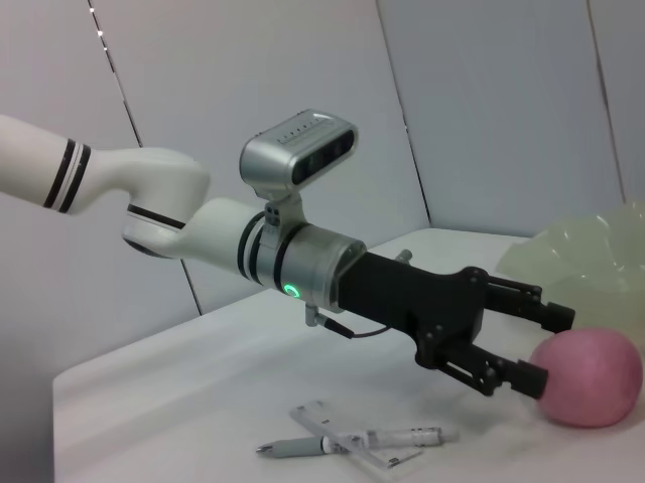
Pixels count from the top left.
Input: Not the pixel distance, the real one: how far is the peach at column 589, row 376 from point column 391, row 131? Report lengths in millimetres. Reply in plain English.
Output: The real-world distance between the peach at column 589, row 376 and point column 391, row 131 is approximately 651 millimetres.
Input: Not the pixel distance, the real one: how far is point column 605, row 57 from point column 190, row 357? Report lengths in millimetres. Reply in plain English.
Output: The real-world distance between point column 605, row 57 and point column 190, row 357 is approximately 548 millimetres.
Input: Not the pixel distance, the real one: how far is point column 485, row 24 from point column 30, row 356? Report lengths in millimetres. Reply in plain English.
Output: The real-world distance between point column 485, row 24 and point column 30, row 356 is approximately 702 millimetres.
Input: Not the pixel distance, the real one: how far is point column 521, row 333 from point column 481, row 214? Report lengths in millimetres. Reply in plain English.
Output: The real-world distance between point column 521, row 333 and point column 481, row 214 is approximately 366 millimetres.
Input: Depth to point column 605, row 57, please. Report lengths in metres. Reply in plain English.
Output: Looking through the camera, point column 605, row 57 is about 0.604 metres away.
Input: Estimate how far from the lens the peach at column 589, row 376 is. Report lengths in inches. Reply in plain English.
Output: From the lens, the peach at column 589, row 376 is about 14.2 inches away.
